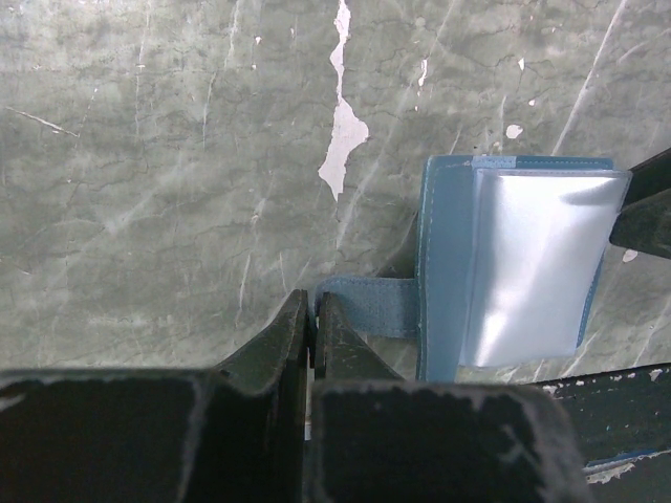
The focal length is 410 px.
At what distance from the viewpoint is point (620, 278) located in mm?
227

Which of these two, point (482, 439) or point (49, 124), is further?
point (49, 124)

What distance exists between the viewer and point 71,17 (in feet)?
0.436

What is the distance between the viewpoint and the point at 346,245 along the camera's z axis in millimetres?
178

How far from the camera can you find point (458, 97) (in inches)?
6.92

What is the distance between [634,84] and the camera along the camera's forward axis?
0.653 feet

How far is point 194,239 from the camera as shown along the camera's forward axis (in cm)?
16.0

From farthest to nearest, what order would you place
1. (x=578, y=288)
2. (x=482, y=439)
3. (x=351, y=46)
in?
(x=578, y=288)
(x=351, y=46)
(x=482, y=439)

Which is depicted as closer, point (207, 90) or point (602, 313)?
point (207, 90)

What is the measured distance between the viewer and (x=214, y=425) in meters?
0.038

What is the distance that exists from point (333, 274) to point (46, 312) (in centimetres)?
11.2

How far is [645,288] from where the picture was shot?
0.235 metres

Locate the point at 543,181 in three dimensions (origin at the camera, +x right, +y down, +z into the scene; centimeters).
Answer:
(8.7, -3.0, 16.9)

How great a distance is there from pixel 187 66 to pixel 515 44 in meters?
0.137

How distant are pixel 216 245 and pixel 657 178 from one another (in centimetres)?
17.9

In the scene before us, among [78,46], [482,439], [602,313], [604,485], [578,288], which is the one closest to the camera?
[482,439]

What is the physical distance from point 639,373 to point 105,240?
0.987 ft

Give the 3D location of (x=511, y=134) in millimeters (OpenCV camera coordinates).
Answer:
(81, -55, 187)

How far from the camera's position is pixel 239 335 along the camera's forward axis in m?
0.175

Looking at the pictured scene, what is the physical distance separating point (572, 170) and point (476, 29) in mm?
72

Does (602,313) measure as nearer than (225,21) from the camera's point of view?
No

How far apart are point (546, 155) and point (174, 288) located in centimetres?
17.9

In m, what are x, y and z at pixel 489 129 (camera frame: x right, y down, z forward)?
(0.069, -0.056, 0.183)
